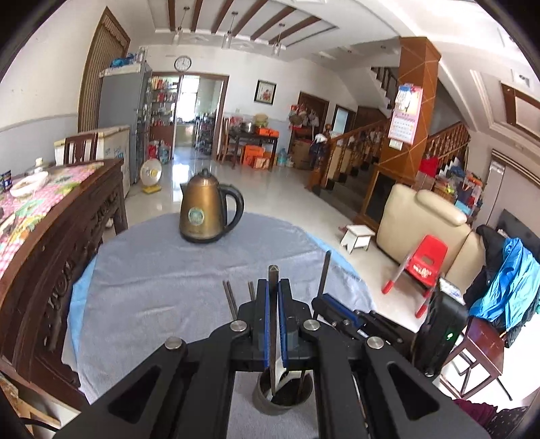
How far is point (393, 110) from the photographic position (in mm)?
1724

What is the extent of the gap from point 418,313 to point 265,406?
5.319 ft

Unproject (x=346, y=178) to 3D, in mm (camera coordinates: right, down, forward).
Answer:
(1343, -931, 3381)

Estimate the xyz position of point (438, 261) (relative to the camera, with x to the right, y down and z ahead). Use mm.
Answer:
(1419, 251, 1293)

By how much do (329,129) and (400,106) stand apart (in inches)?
63.50

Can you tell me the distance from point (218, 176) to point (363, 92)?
174.81 inches

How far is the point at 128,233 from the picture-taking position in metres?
0.61

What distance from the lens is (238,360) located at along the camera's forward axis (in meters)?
0.07

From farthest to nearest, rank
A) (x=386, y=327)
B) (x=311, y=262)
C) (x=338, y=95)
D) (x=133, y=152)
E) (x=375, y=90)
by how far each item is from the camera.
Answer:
(x=338, y=95) > (x=375, y=90) > (x=133, y=152) > (x=311, y=262) > (x=386, y=327)

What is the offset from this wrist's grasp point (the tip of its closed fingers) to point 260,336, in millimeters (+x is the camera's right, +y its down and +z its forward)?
(-3, 6, -57)

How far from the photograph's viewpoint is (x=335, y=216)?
2755mm

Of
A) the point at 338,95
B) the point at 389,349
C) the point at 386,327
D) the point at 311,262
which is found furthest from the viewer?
the point at 338,95

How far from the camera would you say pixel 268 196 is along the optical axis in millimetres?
2901

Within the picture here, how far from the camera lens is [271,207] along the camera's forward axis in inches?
101.42

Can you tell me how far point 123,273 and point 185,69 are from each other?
15.084ft

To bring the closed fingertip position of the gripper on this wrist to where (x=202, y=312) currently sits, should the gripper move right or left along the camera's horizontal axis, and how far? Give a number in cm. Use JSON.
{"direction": "left", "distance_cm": 15.2}

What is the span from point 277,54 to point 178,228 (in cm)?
468.9

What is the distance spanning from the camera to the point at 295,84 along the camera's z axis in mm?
4105

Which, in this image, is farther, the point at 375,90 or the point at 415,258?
the point at 375,90

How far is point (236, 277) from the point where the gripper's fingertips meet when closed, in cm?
44.2

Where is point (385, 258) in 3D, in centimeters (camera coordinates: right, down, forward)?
(124.7, 28.8, 196.0)

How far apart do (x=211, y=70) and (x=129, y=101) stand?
235.2 cm

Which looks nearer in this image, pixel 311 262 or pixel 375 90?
pixel 311 262

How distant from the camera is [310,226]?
2.33 meters

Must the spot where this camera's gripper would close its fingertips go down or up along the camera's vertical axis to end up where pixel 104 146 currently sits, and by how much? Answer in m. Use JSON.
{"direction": "up", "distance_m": 0.723}

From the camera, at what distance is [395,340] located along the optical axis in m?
0.17
